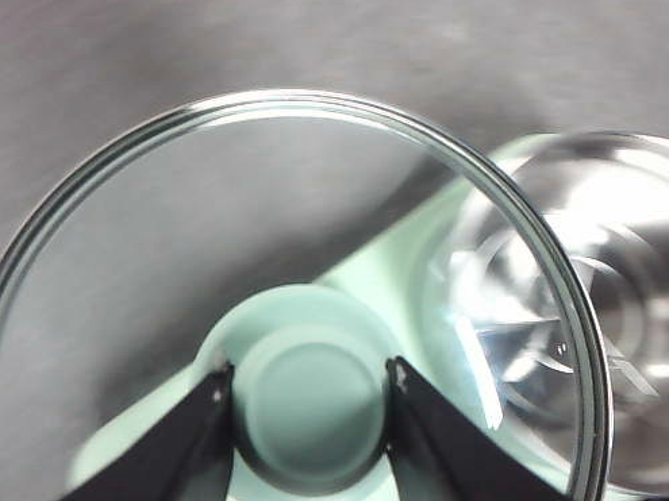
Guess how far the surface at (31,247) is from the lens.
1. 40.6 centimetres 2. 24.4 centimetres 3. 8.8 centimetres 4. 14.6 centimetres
4
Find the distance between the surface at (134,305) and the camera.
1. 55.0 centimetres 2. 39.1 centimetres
2
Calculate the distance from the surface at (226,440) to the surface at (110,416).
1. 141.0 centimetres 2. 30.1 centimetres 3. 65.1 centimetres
2
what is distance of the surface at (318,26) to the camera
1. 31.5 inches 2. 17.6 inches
2
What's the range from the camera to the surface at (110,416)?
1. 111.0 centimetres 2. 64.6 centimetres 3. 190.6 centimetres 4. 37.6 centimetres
4
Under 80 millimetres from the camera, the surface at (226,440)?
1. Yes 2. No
2
